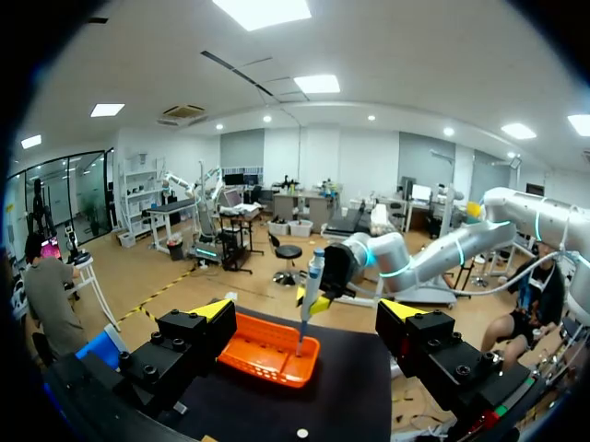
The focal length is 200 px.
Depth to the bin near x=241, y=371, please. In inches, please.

16.4 inches

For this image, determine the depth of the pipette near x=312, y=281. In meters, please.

0.319 meters

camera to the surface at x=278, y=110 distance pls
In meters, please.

3.427 meters

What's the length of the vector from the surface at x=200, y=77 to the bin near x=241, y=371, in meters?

3.009 meters

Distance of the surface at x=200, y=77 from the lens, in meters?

1.721 meters

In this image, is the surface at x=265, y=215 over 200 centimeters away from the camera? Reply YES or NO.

YES

